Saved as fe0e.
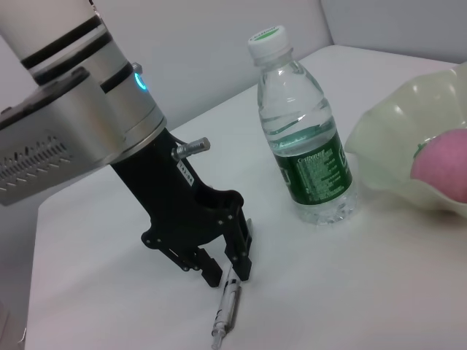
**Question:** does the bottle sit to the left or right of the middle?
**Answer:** Right.

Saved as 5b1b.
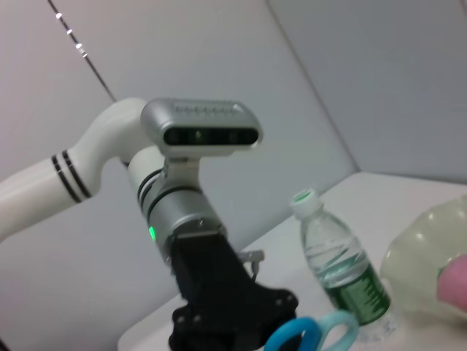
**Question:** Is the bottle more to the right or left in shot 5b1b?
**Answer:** Right.

